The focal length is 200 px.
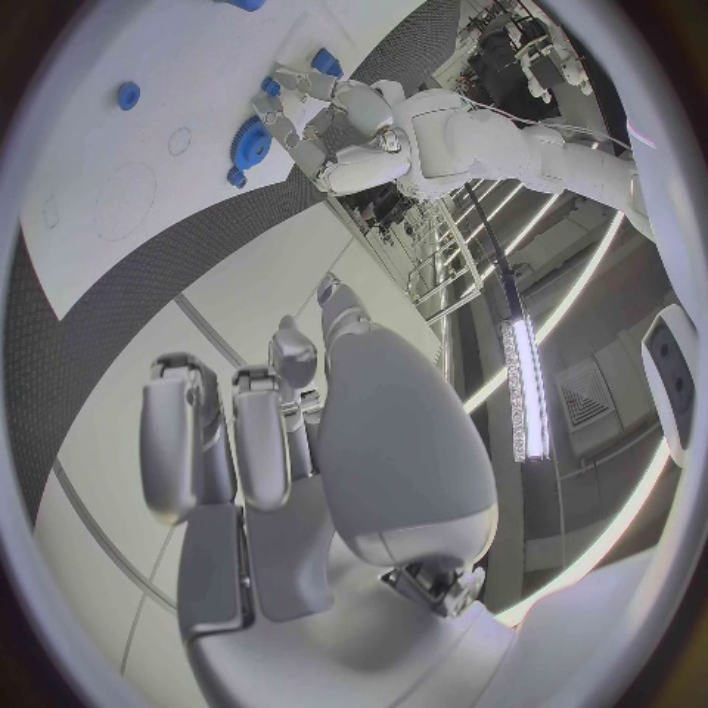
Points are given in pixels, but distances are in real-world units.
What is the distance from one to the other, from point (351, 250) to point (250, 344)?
0.727 metres

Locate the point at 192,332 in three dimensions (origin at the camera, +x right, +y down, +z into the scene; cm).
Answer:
(-75.7, -8.1, 79.7)

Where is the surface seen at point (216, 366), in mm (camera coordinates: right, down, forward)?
(-660, 54, 873)

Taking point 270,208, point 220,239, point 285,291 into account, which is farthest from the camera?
point 285,291

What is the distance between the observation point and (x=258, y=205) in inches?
12.53

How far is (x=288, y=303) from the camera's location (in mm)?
1037

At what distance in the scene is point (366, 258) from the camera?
1.160 metres

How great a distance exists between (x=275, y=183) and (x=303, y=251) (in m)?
0.762

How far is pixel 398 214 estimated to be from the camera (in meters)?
1.626

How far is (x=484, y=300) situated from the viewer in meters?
2.365

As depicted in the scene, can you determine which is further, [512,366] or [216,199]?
[512,366]

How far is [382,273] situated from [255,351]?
2.713 feet

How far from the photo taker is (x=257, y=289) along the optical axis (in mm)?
947

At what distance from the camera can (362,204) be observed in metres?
1.640

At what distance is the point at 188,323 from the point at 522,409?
4.478 ft

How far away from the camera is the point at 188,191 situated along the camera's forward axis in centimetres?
14.7

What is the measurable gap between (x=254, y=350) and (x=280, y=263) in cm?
39.6

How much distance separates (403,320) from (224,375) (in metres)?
1.092

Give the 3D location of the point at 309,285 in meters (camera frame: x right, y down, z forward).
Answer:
(-0.214, -0.304, 1.076)

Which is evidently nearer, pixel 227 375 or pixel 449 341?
pixel 227 375

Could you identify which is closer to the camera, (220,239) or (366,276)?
(220,239)

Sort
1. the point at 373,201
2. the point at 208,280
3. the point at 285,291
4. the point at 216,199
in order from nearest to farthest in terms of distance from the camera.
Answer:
1. the point at 216,199
2. the point at 208,280
3. the point at 285,291
4. the point at 373,201

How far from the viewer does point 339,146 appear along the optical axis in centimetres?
38.4
